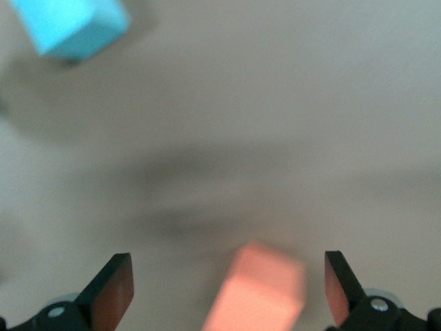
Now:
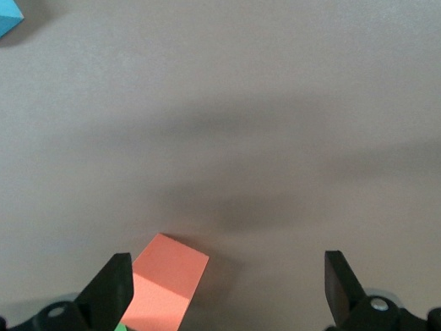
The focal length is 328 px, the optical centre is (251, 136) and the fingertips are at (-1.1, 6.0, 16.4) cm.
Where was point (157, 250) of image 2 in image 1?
[254, 254]
